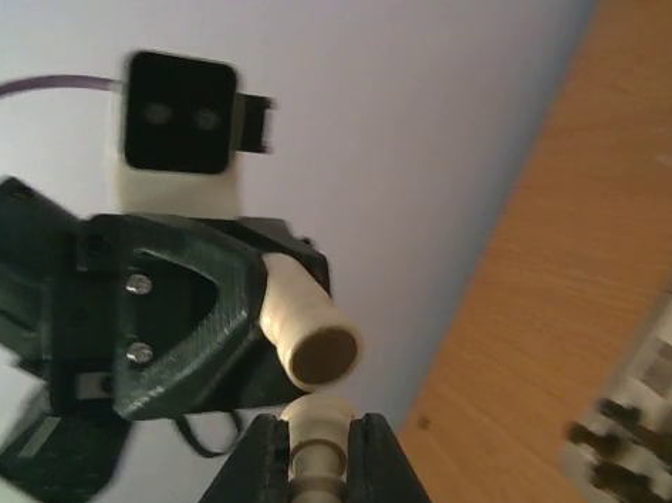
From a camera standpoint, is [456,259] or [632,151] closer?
[632,151]

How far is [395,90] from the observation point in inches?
27.47

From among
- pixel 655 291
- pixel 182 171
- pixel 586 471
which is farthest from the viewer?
pixel 655 291

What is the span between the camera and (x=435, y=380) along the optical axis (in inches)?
25.85

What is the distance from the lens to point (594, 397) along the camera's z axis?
422 millimetres

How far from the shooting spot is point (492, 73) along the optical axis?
71.6 centimetres

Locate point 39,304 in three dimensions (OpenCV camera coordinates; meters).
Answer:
(-0.132, 0.024, 0.242)

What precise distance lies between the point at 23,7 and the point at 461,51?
20.52 inches

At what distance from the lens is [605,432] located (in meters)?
0.360

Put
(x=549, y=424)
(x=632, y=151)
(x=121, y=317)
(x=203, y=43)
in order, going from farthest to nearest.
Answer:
(x=203, y=43)
(x=632, y=151)
(x=549, y=424)
(x=121, y=317)

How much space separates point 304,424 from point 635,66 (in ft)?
1.881

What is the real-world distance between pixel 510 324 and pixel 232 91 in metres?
0.436

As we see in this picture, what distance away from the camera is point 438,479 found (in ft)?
1.860

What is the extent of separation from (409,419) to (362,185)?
293mm

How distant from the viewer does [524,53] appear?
2.363ft

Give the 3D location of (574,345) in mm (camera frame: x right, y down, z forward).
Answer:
(196, 78, 464)

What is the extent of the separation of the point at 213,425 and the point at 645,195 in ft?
1.777

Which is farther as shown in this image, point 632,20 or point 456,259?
point 456,259

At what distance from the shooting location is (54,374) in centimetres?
18.2

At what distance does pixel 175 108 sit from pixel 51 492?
0.225 metres

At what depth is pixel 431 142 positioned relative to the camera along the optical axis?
713 millimetres

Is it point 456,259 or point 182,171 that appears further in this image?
point 456,259

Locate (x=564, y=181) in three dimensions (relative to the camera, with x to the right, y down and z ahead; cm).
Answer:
(23.4, -7.2, 57.8)
